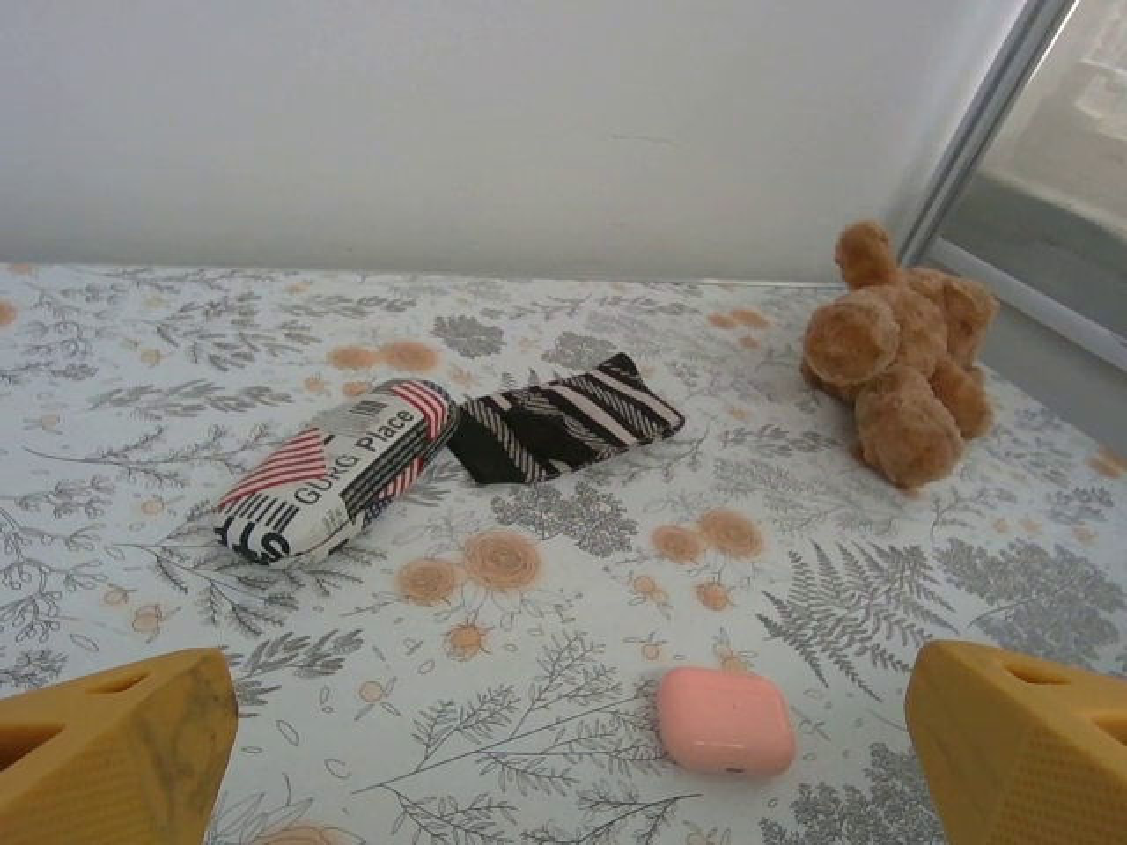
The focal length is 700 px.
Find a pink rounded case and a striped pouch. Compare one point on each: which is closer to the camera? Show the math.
Pink rounded case: at (726, 719), depth: about 29.5 cm
Striped pouch: at (344, 467), depth: about 34.3 cm
Depths: 29.5 < 34.3
Answer: pink rounded case
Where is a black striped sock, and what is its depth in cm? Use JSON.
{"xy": [560, 418], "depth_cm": 45.2}
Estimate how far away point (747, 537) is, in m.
0.425
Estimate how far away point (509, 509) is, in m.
0.397
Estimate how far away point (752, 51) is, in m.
0.661
